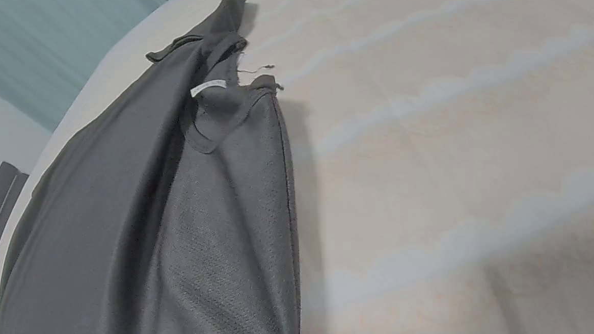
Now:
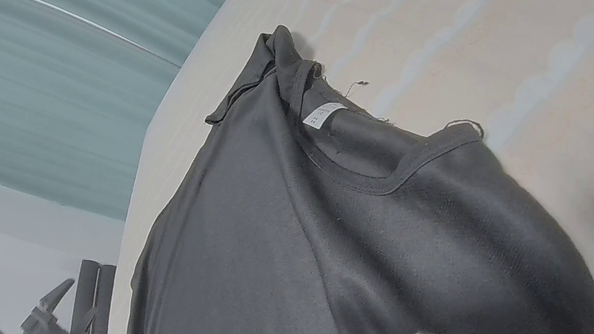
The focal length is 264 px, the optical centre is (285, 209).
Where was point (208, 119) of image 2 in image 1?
[149, 56]
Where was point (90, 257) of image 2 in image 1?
[11, 161]
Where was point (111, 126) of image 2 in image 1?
[79, 34]
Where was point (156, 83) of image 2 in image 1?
[139, 7]
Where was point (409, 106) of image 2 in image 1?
[289, 93]
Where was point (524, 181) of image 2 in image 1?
[338, 182]
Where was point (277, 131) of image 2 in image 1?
[185, 82]
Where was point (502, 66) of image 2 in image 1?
[380, 81]
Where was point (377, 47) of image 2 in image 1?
[300, 38]
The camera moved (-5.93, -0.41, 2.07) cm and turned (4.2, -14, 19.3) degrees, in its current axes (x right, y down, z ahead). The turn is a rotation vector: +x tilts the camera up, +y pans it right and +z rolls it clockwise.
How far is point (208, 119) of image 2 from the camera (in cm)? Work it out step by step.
Match in image 1: (149, 56)
Lens distortion: too large to triangulate
Estimated depth ≈ 37.5 cm
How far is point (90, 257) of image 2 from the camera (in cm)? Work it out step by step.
Match in image 1: (11, 161)
Lens distortion: too large to triangulate
Estimated depth ≈ 196.0 cm
